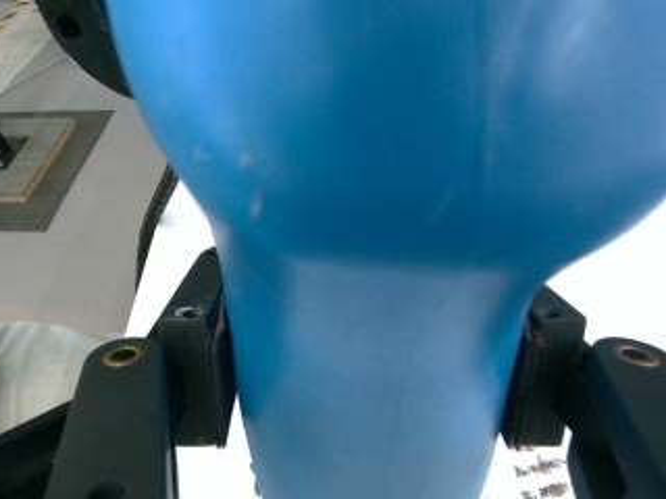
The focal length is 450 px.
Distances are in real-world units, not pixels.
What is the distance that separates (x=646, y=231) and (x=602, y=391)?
13.07 inches

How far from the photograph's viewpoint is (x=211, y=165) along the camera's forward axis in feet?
0.15

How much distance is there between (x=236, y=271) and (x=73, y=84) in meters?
2.03

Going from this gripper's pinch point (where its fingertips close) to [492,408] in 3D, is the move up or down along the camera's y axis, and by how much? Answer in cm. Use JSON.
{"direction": "down", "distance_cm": 2.0}

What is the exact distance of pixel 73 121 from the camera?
4.959ft

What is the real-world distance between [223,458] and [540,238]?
0.23 m

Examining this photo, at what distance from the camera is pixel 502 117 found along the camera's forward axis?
0.136 feet

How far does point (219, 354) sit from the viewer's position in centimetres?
7.6

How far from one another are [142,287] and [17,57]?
7.066ft

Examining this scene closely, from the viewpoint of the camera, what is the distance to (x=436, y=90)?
40 mm

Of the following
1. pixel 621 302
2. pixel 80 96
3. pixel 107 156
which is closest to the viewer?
pixel 621 302

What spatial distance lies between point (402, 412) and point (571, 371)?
32mm

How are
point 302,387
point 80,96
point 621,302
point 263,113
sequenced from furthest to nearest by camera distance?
point 80,96 > point 621,302 > point 302,387 > point 263,113

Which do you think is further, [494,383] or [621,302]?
[621,302]

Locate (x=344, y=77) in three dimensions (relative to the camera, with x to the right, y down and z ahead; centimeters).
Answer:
(0.1, -1.5, 3.9)

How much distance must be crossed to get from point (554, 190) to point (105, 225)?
1368mm

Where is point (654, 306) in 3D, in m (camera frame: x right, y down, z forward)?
(0.204, 0.036, 0.297)

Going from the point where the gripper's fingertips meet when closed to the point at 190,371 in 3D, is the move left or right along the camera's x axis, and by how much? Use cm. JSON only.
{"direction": "left", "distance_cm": 2.6}

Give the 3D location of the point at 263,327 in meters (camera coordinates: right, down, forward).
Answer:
(-0.010, 0.011, 0.063)

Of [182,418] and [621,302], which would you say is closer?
[182,418]

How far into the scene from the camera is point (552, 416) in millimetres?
82

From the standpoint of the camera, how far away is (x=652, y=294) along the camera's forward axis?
30.4 centimetres

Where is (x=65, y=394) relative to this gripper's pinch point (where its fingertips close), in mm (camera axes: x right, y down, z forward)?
(-236, 120, 268)

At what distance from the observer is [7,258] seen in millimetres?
1162

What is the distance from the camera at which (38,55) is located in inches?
73.34

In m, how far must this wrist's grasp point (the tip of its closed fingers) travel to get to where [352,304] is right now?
0.06
